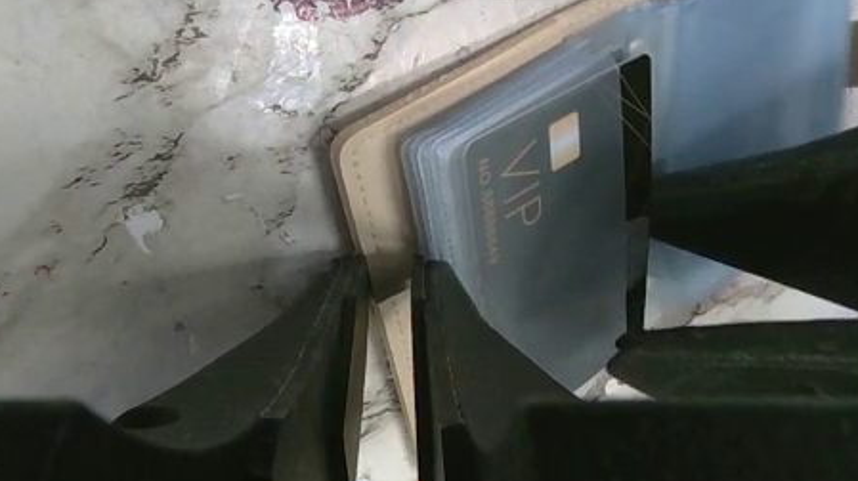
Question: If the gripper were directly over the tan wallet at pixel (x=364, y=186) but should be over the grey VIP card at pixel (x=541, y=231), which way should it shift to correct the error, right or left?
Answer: right

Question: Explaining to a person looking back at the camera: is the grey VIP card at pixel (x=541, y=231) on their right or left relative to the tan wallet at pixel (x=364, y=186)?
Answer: left

